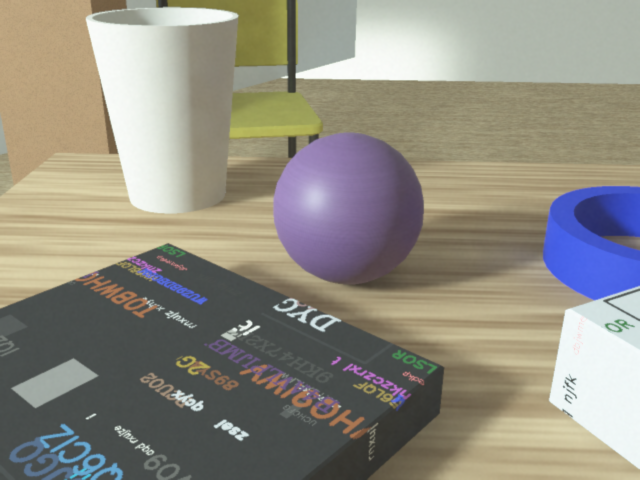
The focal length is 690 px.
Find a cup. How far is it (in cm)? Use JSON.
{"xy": [169, 101], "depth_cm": 35.5}
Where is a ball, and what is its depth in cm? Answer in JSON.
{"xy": [348, 208], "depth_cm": 27.4}
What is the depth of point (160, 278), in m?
0.275
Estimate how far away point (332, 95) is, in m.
4.197
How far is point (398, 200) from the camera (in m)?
0.281
